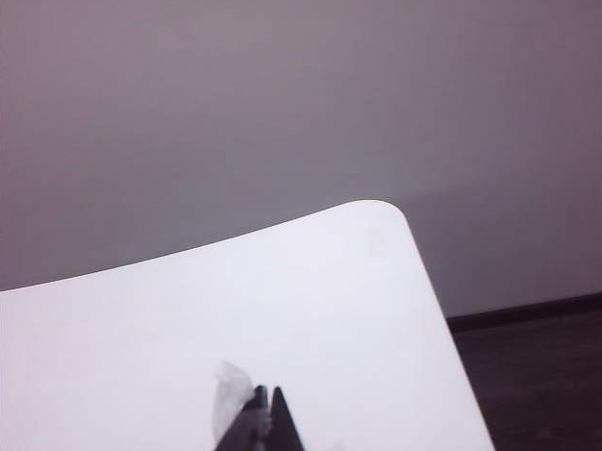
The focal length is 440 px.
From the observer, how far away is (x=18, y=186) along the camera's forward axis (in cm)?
82.2

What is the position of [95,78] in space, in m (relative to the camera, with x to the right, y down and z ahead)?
(-0.324, -0.232, 0.700)

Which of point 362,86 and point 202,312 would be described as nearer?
point 202,312

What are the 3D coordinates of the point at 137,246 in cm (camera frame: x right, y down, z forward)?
(-34.2, 4.4, 92.3)

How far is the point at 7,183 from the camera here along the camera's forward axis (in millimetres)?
819

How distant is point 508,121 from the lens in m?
0.787

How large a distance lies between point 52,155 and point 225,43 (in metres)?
0.376

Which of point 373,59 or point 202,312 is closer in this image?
point 202,312

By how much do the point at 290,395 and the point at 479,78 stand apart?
630 millimetres

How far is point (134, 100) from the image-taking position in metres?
0.725

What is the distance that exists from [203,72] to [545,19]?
1.773ft

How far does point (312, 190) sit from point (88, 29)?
0.449 meters

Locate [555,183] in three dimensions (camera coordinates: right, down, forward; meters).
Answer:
(0.518, -0.086, 0.887)

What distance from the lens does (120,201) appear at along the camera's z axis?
0.851m

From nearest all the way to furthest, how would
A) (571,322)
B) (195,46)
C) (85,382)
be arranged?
1. (85,382)
2. (195,46)
3. (571,322)

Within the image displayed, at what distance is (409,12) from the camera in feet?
2.162

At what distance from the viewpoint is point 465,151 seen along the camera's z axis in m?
0.822

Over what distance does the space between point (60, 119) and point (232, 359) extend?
23.15 inches

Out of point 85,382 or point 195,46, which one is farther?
point 195,46

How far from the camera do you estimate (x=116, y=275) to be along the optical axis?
495 millimetres

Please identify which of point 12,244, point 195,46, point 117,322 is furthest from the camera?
point 12,244

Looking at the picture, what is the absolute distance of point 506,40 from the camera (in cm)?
69.2

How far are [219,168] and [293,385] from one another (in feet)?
1.809
